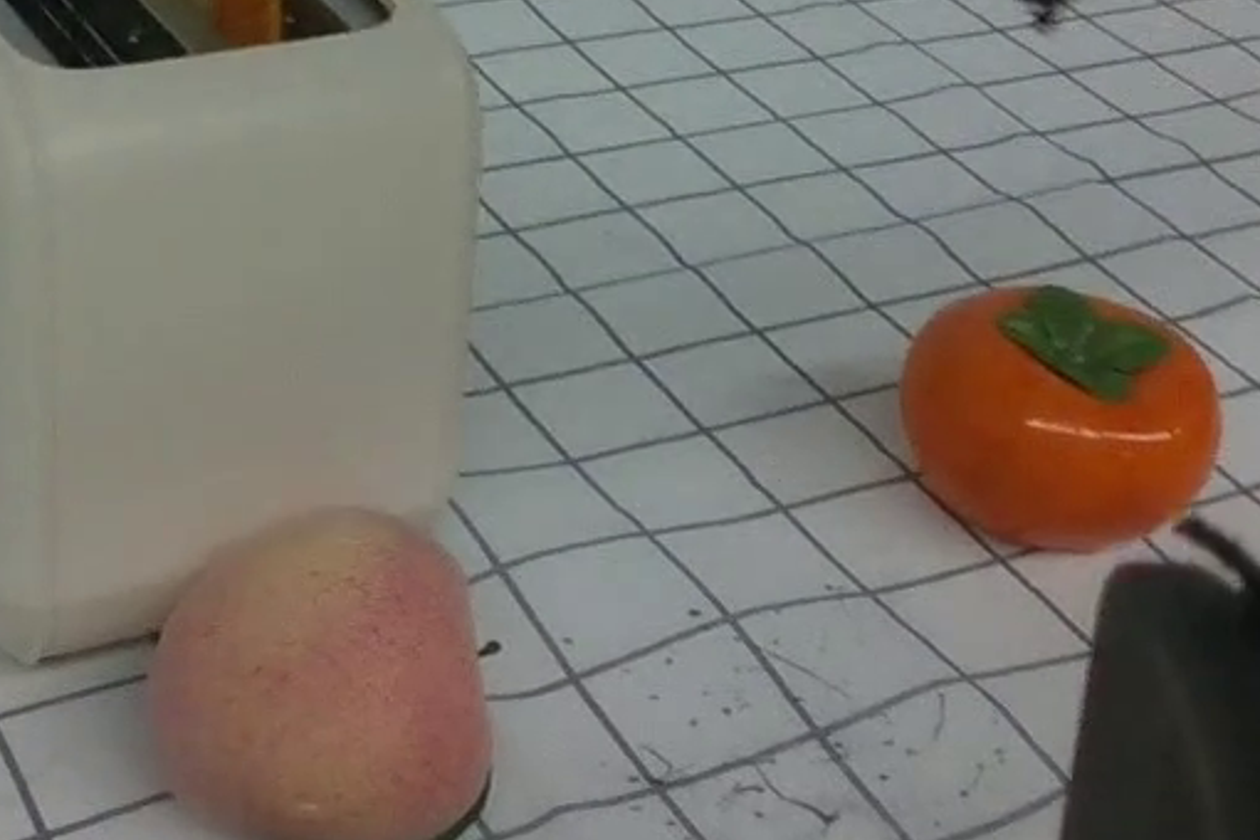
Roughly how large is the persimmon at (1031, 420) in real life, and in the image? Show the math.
Real size ≈ 8.5 cm
Opposite edges: (903, 420), (1219, 420)
Apparent size = 1219 - 903 = 316 px
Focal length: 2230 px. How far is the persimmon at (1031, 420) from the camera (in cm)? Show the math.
Distance from the camera = focal length · real size / apparent size = 2230 · 8.5 / 316 = 60.0 cm
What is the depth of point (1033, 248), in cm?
78.9
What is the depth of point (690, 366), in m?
0.702
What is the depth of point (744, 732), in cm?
56.4
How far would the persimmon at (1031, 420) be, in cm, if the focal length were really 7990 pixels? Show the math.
Distance from the camera = focal length · real size / apparent size = 7990 · 8.5 / 316 = 214.9 cm
